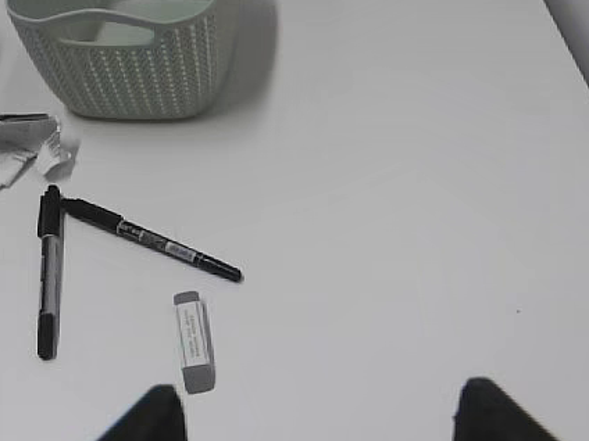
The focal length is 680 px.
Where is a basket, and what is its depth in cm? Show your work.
Location: (122, 50)
Opposite edges: (27, 50), (232, 50)
Size in the image = 232 − 27 = 205 px
True size ≈ 14.4 cm
Depth = focal length × true size ÷ size in the image = 680 × 14.4 ÷ 205 = 47.8 cm
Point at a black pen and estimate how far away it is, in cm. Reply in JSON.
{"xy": [79, 210], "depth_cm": 46.2}
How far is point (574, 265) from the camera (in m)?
0.440
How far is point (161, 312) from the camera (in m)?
0.418
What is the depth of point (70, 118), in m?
0.531
